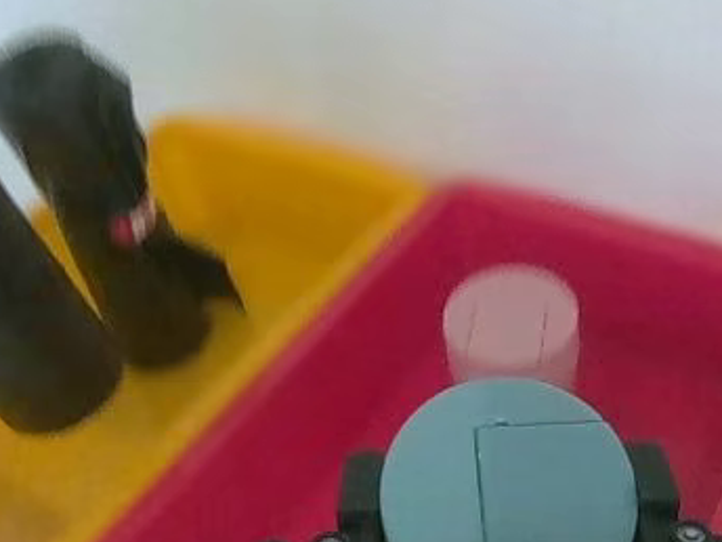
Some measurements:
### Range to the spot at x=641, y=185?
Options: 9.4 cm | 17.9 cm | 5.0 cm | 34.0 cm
34.0 cm

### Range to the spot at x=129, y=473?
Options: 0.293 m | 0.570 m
0.293 m

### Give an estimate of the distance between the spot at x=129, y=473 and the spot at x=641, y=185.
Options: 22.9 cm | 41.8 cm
22.9 cm

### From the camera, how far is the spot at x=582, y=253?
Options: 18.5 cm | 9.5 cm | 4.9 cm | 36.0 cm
36.0 cm

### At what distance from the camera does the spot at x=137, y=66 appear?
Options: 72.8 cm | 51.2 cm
51.2 cm

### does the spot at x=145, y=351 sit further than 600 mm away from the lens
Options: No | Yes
No

